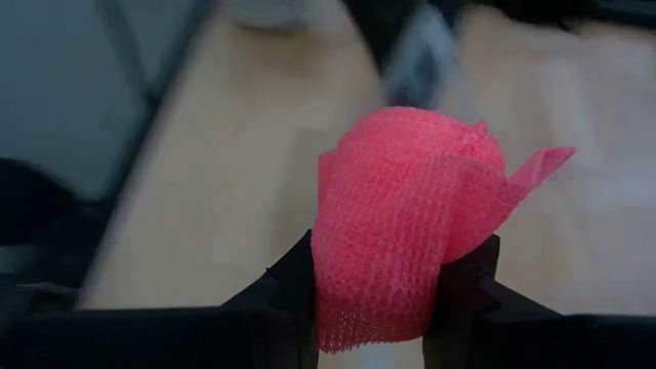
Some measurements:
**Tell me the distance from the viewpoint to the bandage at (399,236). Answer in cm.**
7.4 cm

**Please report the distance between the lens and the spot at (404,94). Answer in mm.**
109 mm

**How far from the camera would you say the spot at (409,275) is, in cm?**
7.3 cm

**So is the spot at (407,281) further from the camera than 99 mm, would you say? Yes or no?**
no

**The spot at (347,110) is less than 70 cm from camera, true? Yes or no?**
yes

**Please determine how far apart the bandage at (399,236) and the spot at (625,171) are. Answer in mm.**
366 mm

